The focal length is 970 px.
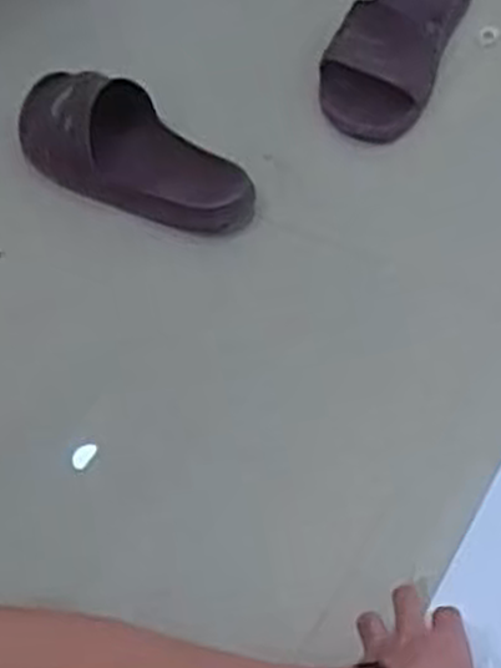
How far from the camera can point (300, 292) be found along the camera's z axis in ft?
3.40

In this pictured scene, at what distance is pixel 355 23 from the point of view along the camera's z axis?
89.4cm

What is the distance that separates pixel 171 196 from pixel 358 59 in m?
0.21

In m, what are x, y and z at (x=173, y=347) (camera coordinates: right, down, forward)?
(-0.080, 0.016, 1.067)

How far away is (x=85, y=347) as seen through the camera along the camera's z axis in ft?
3.60

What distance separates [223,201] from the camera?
2.741ft

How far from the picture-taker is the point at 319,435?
43.73 inches

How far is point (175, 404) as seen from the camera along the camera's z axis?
3.609 ft

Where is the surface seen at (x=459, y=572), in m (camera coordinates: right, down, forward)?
(0.138, 0.158, 0.623)

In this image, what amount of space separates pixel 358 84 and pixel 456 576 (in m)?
0.46

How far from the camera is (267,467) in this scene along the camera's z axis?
1136 millimetres

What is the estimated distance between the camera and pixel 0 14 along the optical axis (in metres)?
1.13

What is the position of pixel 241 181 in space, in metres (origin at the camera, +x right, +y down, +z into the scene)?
(-0.006, -0.127, 0.843)

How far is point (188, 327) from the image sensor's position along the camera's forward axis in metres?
1.06
